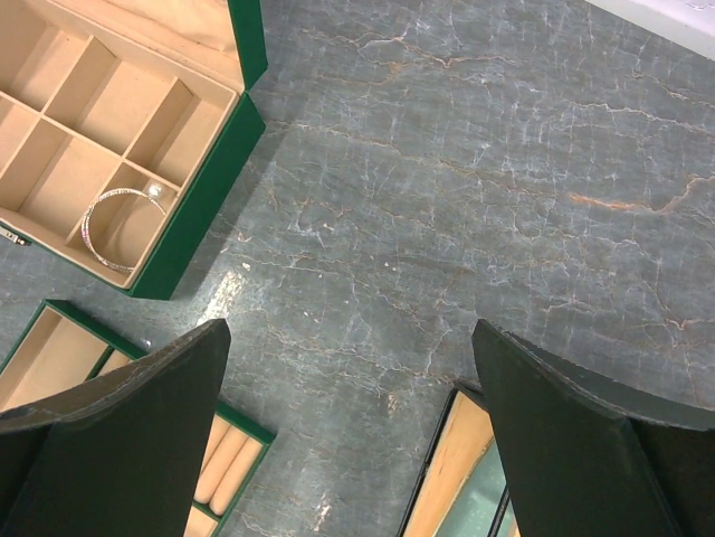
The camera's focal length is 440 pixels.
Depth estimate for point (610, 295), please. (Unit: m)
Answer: roughly 0.352 meters
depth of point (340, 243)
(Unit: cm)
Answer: roughly 36.5 centimeters
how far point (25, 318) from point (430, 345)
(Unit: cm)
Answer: roughly 34.3 centimeters
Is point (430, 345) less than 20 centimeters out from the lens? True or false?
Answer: false
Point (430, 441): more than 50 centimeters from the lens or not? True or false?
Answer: false
